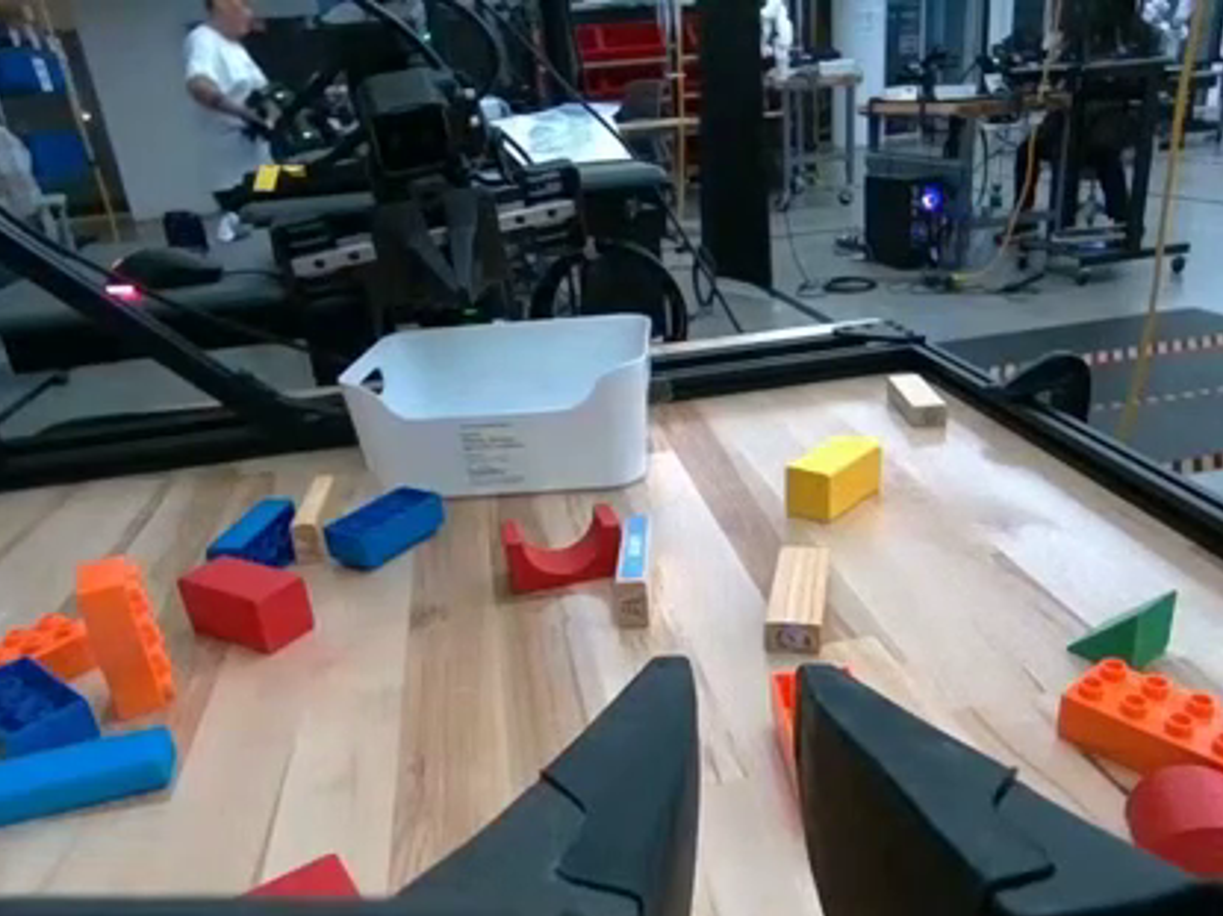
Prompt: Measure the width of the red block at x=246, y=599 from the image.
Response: Somewhere near 39 millimetres.

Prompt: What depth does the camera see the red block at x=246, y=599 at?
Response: Roughly 450 millimetres from the viewpoint.

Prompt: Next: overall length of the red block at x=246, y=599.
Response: About 66 millimetres.

